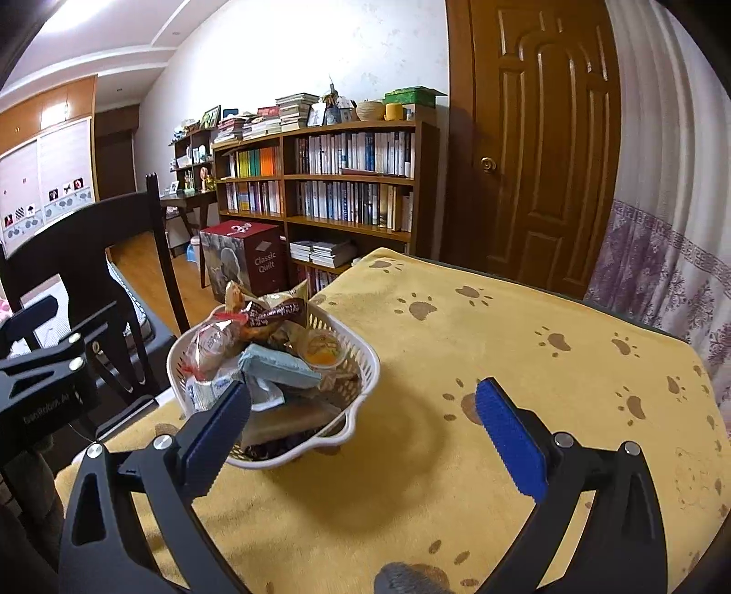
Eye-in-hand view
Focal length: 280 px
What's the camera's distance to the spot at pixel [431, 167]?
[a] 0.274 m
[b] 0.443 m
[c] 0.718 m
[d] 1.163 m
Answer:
[d] 1.163 m
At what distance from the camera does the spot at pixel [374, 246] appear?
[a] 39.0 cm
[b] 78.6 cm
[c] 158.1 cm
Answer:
[c] 158.1 cm
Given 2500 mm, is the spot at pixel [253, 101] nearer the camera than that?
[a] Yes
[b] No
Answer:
[a] Yes
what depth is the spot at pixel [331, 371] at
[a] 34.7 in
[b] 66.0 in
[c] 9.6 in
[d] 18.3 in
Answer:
[c] 9.6 in
